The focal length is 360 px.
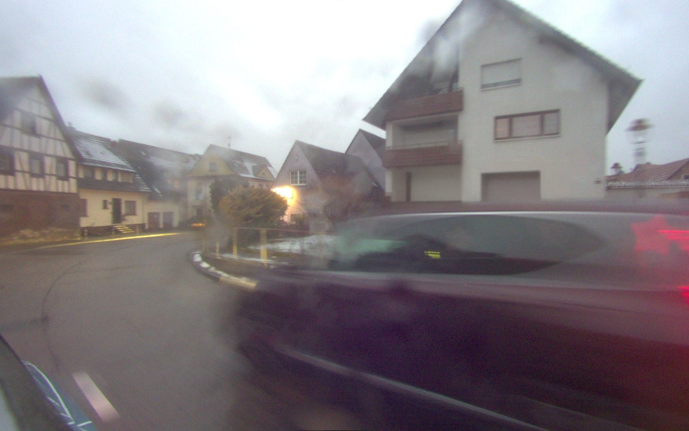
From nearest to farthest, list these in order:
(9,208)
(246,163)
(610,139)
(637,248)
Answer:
(637,248) < (610,139) < (9,208) < (246,163)

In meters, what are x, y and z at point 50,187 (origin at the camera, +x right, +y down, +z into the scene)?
(-16.99, -1.54, 21.03)

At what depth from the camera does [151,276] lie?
10.2 meters

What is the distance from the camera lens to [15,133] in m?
18.7

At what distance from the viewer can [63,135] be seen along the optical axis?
2223cm

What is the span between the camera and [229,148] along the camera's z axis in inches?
1973

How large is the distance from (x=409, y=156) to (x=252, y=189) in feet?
30.3

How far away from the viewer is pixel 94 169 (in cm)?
2985

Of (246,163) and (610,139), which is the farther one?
(246,163)

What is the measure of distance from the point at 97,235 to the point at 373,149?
24.8 meters

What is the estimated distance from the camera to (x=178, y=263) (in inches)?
546

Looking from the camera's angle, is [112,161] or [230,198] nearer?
[230,198]

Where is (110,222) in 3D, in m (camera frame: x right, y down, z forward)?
(-20.12, 0.74, 31.46)

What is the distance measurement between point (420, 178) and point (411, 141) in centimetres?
232

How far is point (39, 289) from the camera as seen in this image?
792cm

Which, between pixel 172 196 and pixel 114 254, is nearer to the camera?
pixel 114 254

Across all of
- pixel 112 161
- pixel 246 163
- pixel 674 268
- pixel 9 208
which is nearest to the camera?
pixel 674 268

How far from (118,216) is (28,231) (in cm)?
1361

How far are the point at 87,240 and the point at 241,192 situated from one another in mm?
13859

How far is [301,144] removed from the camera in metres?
28.2

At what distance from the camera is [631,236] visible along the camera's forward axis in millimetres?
1751

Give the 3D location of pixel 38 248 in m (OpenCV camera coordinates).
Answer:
(-14.94, 1.62, 17.81)

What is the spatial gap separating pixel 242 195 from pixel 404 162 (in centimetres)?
982
